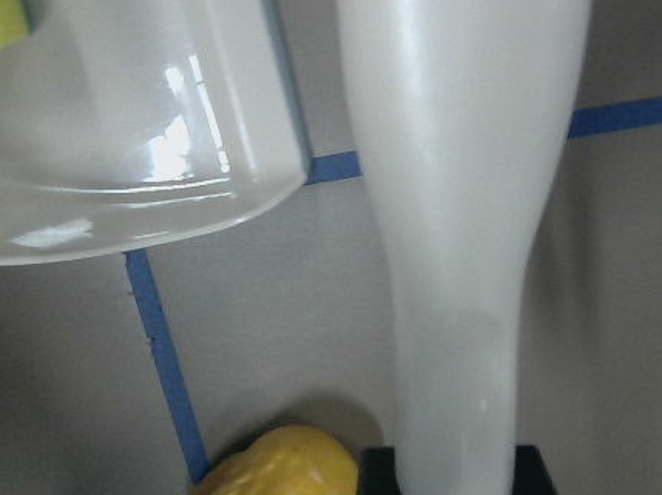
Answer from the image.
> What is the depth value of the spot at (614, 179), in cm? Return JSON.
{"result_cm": 25.6}
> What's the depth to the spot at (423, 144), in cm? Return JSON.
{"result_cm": 10.8}
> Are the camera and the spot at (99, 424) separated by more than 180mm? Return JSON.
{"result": true}
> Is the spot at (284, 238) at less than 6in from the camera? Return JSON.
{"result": false}
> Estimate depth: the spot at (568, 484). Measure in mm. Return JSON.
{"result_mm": 303}
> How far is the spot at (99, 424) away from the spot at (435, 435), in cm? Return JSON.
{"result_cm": 23.0}
